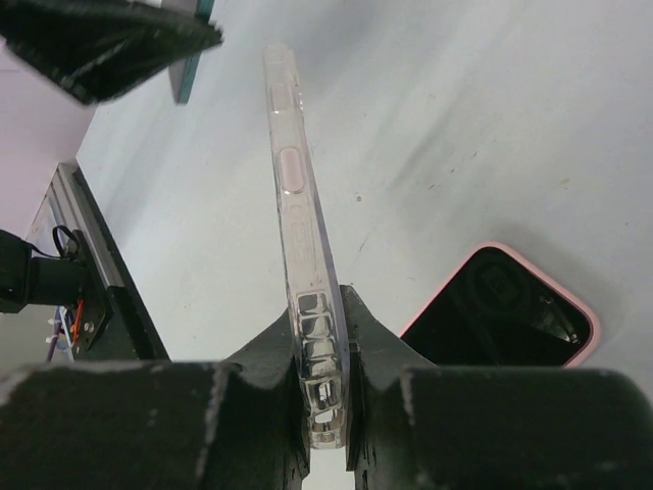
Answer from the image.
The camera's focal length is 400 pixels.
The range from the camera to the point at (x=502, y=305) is 21.3 centimetres.
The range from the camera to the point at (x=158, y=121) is 52.4 centimetres.
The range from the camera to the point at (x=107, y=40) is 20.1 centimetres.
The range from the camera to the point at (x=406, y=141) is 28.1 centimetres.
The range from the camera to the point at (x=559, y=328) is 19.4 centimetres.
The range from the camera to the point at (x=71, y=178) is 70.8 centimetres.
